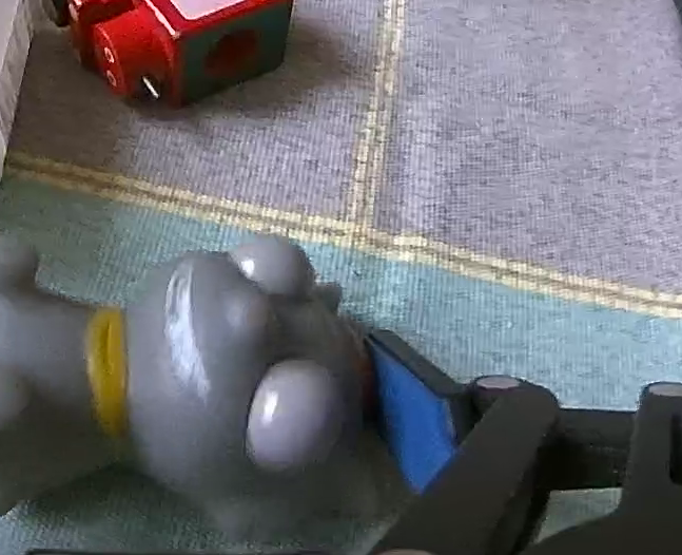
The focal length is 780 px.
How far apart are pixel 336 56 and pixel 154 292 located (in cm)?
12.2

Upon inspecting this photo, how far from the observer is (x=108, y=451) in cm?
12.1

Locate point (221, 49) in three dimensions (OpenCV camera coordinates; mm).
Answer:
(-30, -58, 193)

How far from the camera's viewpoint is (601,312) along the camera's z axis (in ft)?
0.631

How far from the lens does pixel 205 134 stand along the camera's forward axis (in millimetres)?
199

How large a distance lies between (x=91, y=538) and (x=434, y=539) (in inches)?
3.85

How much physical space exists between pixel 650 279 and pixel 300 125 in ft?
0.341

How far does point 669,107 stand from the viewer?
0.237 metres

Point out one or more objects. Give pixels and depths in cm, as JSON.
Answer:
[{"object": "grey toy animal", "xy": [172, 372], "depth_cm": 11.4}, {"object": "red toy train", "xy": [182, 13], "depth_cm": 18.2}, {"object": "checked cloth", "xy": [467, 27], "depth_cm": 23.8}]

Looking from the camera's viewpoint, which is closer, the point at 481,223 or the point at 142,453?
the point at 142,453

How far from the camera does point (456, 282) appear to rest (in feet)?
0.621

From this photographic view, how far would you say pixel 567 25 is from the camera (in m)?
0.249

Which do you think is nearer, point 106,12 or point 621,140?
point 106,12

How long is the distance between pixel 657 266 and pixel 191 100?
0.134 meters

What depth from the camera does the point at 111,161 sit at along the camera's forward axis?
0.189m

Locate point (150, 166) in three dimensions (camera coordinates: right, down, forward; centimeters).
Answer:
(-4.8, -2.8, 19.1)

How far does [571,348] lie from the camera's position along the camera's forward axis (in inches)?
7.32

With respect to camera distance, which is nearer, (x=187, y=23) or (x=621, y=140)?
(x=187, y=23)
